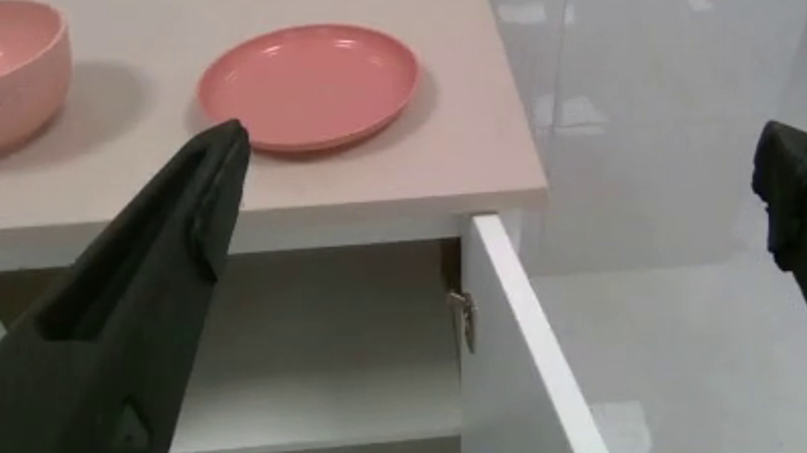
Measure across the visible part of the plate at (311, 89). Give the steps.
Actual size ≈ 16.6 cm
Endpoints: (197, 89), (415, 89)
Apparent size = 415 − 197 = 218 px
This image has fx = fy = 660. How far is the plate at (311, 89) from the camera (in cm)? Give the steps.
Distance from the camera = focal length × actual size / apparent size = 660 × 16.6 / 218 = 50.3 cm
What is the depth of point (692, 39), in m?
1.062
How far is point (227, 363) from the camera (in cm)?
74.0
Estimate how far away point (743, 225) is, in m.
1.364
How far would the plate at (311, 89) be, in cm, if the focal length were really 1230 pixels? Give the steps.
Distance from the camera = focal length × actual size / apparent size = 1230 × 16.6 / 218 = 93.7 cm
